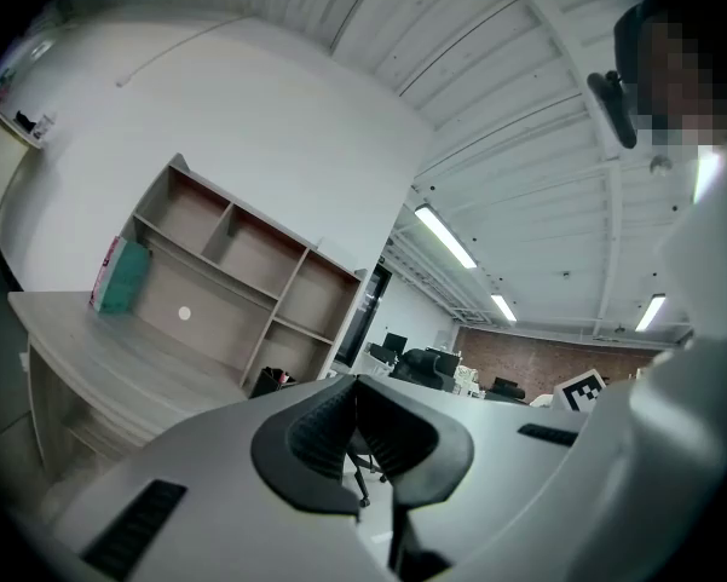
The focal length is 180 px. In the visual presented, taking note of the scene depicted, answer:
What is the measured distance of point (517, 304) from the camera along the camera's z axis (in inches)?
136.18

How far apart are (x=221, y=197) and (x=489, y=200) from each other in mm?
2426

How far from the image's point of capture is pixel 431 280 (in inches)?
162.30

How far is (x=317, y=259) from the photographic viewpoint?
0.702 m

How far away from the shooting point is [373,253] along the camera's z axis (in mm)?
918

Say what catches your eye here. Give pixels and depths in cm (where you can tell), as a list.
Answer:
- pen holder (271, 379): 46.1 cm
- teal book (120, 276)

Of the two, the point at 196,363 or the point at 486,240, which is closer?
the point at 196,363

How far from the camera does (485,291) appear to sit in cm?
319.0

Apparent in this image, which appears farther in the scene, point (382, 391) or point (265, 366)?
point (265, 366)

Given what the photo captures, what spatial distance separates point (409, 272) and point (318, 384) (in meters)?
4.191

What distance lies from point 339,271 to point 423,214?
1.516 metres

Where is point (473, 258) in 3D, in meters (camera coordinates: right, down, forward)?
(1.454, -0.428, 2.206)

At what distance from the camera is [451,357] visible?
2316 mm

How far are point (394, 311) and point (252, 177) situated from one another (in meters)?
4.070

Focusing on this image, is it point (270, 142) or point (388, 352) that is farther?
point (388, 352)

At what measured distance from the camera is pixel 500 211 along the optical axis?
5.931 feet

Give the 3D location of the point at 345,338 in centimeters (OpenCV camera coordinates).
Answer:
(-39.9, 105.1, 396.7)

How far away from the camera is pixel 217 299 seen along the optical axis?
0.568m
